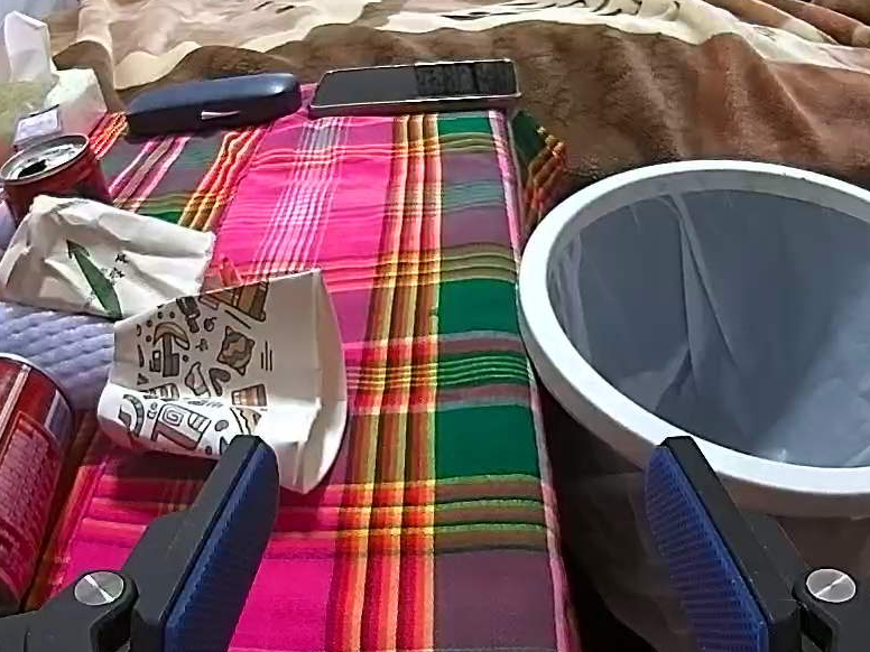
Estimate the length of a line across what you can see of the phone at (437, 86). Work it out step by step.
True span ≈ 15.2 cm
Edges: (313, 94), (517, 82)
Span in pixels = √((517 - 313)² + (94 - 82)²) = 204 px
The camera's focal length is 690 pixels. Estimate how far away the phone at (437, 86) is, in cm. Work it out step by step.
Distance = focal length × true span / span in pixels = 690 × 15.2 / 204 = 51.4 cm
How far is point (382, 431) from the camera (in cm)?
23.7
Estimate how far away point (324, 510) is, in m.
0.207
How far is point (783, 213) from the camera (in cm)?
36.3
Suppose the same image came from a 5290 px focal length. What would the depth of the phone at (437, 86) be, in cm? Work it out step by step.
Distance = focal length × true span / span in pixels = 5290 × 15.2 / 204 = 394.2 cm
